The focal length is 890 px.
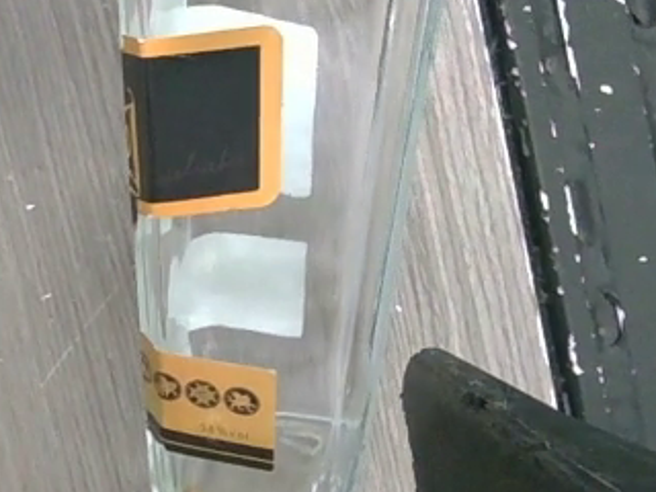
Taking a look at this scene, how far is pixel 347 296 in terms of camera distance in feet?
0.710

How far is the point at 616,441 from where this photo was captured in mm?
110

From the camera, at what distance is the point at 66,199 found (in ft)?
1.059

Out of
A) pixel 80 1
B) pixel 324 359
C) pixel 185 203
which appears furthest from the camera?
pixel 80 1

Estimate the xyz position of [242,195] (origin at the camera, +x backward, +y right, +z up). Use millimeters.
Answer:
(-196, -19, 11)

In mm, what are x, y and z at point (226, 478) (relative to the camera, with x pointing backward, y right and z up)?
(-239, -28, -63)

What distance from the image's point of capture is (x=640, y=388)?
335 mm

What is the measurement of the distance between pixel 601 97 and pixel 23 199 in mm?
208

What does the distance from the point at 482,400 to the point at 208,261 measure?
102mm

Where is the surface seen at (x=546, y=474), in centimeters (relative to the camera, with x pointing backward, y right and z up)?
(-10.0, 2.2, -2.4)

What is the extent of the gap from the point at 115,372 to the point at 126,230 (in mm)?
54

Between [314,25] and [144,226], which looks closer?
[314,25]

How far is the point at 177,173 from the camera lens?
19.4cm

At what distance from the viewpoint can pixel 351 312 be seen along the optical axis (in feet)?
0.720

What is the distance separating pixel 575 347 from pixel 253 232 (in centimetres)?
17.1

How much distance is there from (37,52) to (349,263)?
0.172 m

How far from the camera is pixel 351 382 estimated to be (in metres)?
0.230

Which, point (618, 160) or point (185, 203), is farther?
point (618, 160)

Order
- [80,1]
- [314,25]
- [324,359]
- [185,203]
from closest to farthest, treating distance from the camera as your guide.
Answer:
[314,25] < [185,203] < [324,359] < [80,1]

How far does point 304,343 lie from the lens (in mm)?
220

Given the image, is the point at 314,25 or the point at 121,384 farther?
the point at 121,384

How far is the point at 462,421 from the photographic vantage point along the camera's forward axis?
125 mm

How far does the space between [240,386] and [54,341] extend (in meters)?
0.131
